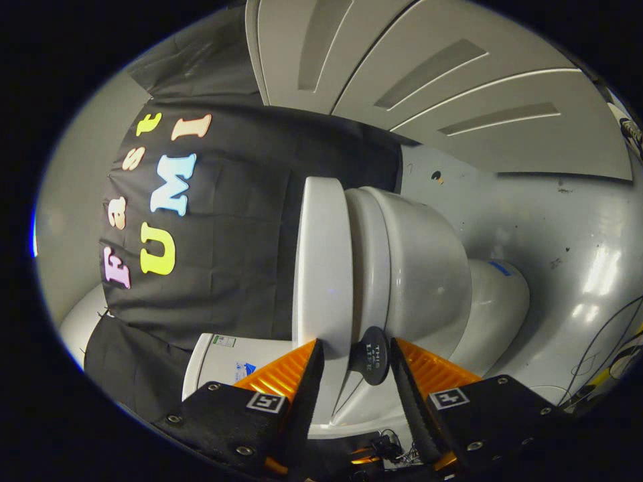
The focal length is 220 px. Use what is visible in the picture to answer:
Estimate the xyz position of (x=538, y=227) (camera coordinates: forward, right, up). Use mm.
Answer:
(259, 400, 37)

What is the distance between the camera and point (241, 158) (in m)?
0.946

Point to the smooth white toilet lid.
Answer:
[322, 268]

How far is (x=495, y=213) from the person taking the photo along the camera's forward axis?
371 millimetres

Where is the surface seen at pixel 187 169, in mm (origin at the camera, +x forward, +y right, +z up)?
(947, -723, 429)

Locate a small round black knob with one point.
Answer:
(372, 355)

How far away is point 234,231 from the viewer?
991mm

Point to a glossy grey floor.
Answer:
[566, 248]

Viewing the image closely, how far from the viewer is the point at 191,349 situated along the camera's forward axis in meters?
1.000

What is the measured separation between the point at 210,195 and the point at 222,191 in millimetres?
67

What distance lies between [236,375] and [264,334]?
75.7 centimetres

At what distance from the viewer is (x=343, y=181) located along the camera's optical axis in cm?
98.4

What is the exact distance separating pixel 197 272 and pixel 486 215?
1.230 meters

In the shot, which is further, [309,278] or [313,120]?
[313,120]

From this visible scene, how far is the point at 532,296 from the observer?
244 millimetres

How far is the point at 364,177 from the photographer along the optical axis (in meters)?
0.991

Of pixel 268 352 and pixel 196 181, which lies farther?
pixel 196 181

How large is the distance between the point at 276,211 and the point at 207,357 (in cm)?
75.5

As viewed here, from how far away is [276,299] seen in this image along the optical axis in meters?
1.038
